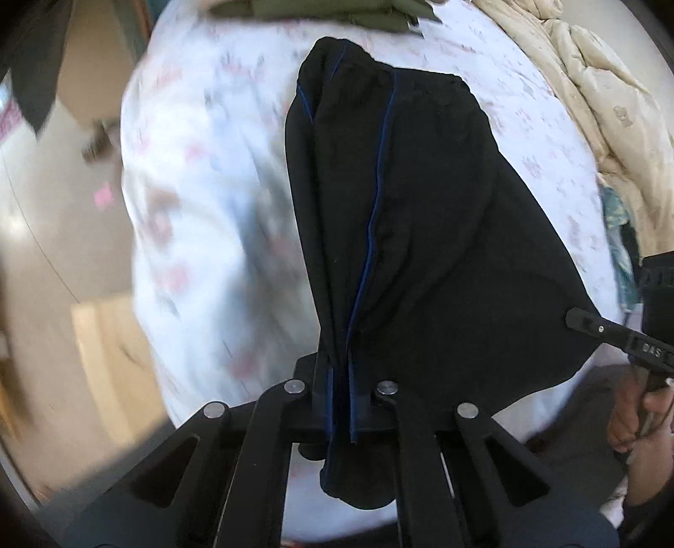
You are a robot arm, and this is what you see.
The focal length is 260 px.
distance from camera to point x=193, y=166 = 15.2 cm.
point x=489, y=196 z-depth = 18.7 cm.
point x=468, y=179 vs point x=309, y=435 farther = Point x=468, y=179.
point x=538, y=313 observed depth = 16.8 cm.
point x=337, y=305 depth (from camera) = 11.2 cm.
